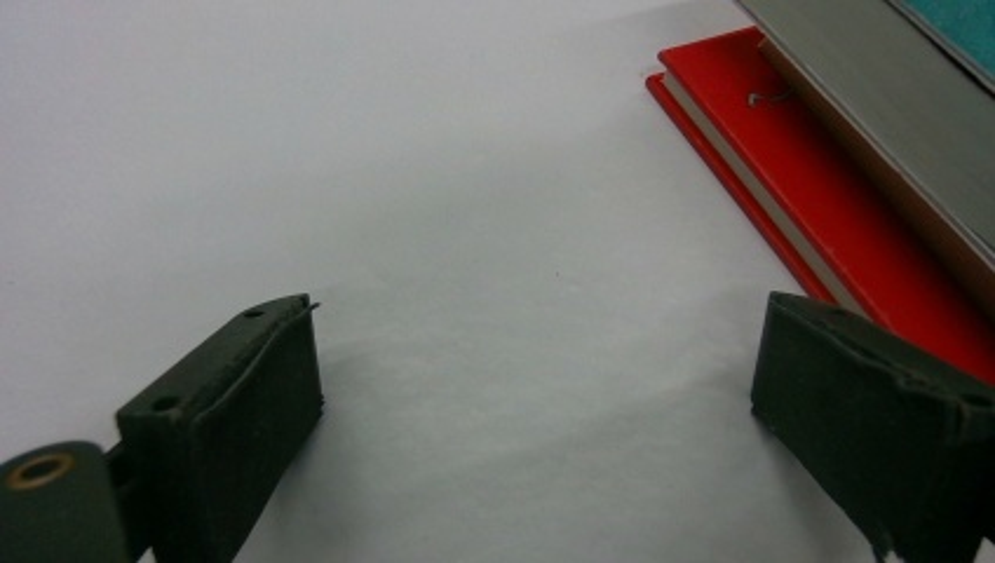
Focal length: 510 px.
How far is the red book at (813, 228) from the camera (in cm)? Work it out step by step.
True size ≈ 2.5 cm
Edges: (779, 255), (870, 184)
Apparent size = √((870 - 779)² + (255 - 184)²) = 115 px
Depth = focal length × true size / apparent size = 510 × 2.5 / 115 = 11.1 cm
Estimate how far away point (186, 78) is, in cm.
14.0
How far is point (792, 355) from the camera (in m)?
0.071
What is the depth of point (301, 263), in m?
0.113
